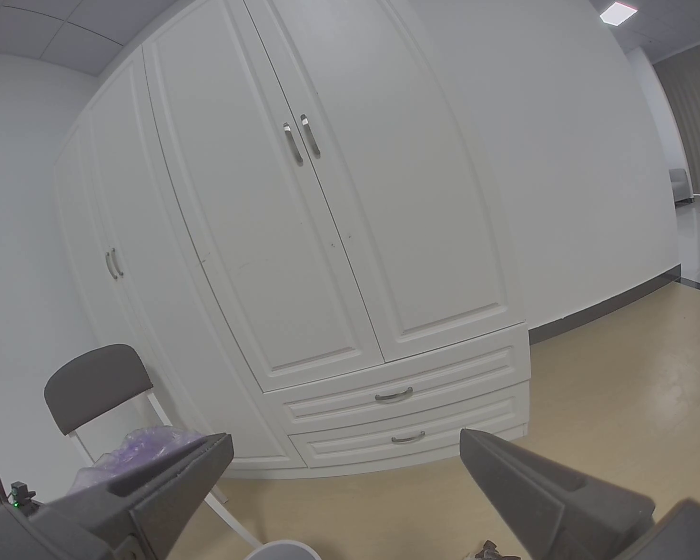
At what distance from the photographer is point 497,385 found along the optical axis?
1.965 feet

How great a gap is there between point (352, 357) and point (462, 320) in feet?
0.993

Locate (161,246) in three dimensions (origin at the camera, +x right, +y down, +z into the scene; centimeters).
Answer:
(-58.2, -12.0, 65.0)

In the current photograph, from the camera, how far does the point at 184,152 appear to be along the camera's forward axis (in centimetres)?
58.8

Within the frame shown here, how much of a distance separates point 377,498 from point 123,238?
1241 mm

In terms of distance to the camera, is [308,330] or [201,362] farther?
[201,362]

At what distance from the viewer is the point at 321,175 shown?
0.567 meters

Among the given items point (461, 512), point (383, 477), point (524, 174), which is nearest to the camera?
point (461, 512)

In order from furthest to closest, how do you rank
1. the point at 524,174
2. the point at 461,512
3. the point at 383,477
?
1. the point at 524,174
2. the point at 383,477
3. the point at 461,512

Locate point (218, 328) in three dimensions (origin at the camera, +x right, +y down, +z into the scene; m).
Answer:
(-0.397, 0.139, 0.676)

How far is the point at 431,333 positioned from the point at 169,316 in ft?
2.661

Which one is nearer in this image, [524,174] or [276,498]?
[276,498]

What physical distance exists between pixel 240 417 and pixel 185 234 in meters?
0.634

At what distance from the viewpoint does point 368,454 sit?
2.318 feet

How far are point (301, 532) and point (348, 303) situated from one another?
0.768m

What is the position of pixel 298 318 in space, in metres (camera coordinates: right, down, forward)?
(-0.136, 0.100, 0.641)

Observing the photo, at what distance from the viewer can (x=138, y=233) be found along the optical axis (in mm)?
652

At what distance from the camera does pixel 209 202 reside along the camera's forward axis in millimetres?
608

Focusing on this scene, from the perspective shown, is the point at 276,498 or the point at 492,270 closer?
the point at 492,270

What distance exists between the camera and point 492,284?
563 millimetres

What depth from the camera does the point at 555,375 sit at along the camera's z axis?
836 millimetres

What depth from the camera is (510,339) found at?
22.52 inches

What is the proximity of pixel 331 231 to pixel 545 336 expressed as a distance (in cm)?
126.6
